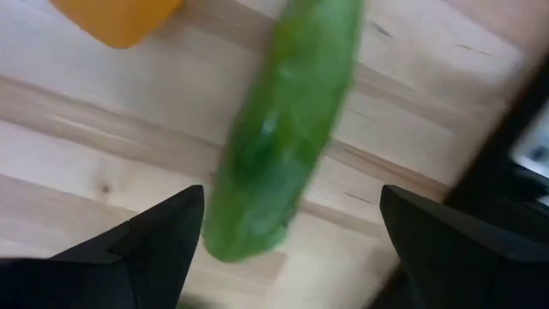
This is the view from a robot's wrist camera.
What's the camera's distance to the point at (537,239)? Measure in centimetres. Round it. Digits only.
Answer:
14
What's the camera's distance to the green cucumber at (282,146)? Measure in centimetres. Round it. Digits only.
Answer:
13
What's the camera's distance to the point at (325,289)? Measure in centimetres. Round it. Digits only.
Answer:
21
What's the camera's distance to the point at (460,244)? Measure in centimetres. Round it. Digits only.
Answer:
7
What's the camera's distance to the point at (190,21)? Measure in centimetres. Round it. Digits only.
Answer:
13
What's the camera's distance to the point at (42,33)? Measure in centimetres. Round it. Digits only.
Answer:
13
